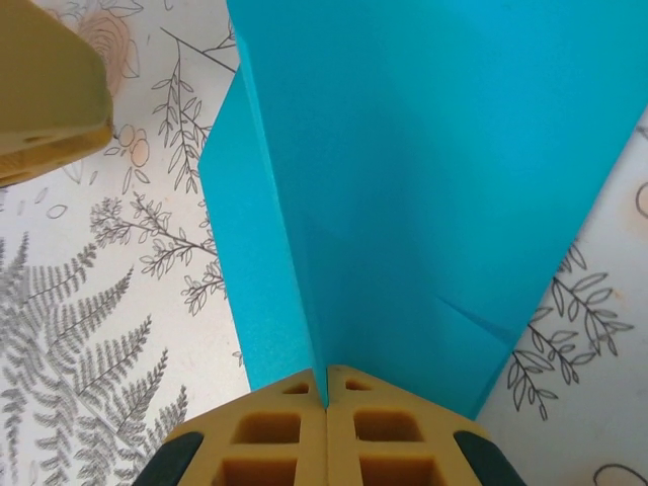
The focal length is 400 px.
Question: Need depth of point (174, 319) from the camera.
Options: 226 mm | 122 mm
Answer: 122 mm

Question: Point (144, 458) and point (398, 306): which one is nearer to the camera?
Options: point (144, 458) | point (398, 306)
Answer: point (398, 306)

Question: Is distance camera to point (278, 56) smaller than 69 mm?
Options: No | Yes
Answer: No

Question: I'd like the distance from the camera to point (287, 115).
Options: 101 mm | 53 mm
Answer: 101 mm

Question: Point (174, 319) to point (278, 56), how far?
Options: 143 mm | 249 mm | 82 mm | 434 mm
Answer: 82 mm

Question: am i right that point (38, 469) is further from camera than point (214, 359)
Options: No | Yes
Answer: Yes

